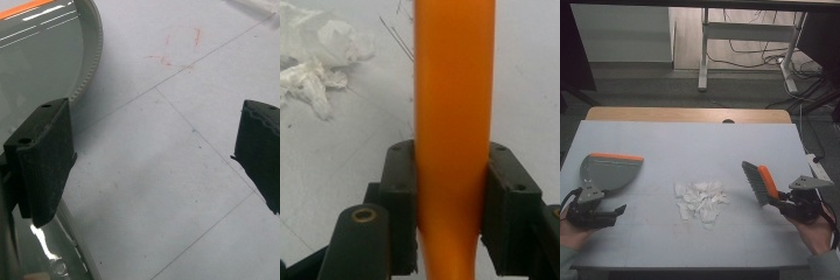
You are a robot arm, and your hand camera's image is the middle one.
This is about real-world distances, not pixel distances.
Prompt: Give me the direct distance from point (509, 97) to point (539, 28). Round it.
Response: 8 centimeters

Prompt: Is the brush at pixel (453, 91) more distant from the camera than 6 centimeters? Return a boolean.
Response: true

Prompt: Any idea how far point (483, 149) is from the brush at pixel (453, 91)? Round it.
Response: 2 centimeters

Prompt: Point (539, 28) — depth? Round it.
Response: 24 centimeters

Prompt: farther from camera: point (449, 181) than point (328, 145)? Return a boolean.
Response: false

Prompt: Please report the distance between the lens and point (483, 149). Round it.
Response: 9 centimeters

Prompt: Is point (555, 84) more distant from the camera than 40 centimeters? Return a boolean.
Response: false

